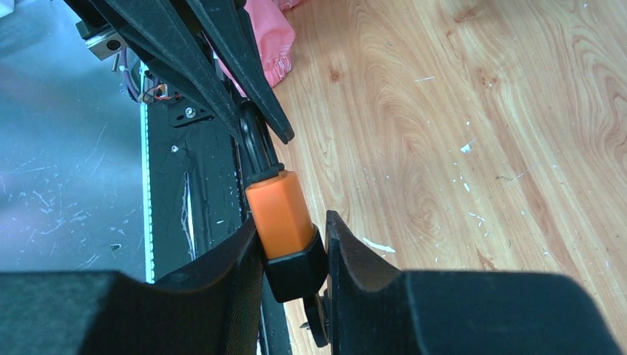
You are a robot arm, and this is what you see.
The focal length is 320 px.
Q1. Could you figure out which of pixel <172, 294> and pixel <391, 168> is farther away?
A1. Pixel <391, 168>.

Q2. I need to know: is pixel <263, 112> over 20 cm from the camera?
A2. No.

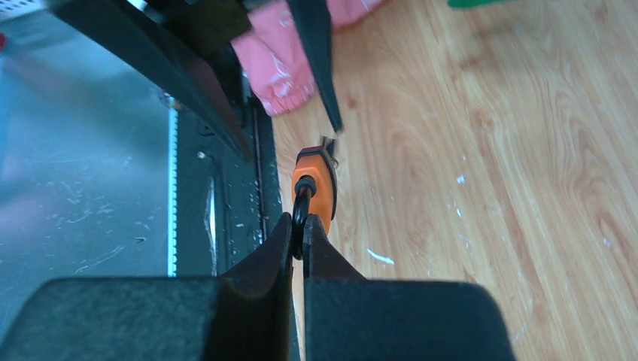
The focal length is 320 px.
Q3. Could you figure out which of pixel <83, 45> and pixel <218, 119> is farther away?
A3. Pixel <83, 45>.

Q4. I need to know: is pixel <415, 148> over 80 cm from the camera?
A4. No.

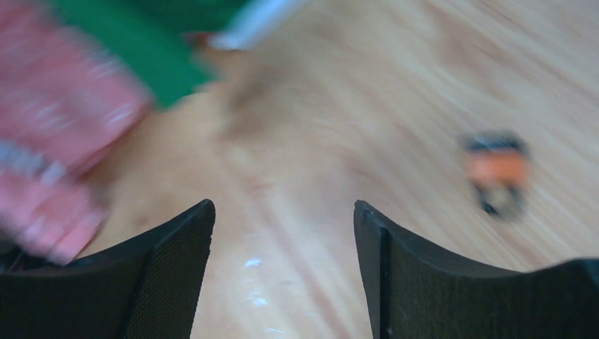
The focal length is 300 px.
Q5. Could you figure out which of pixel <253, 219> and pixel <317, 36> is farther away?
A5. Pixel <317, 36>.

Q6. I need to know: is pixel <341, 106> over 80 cm from the camera?
A6. No.

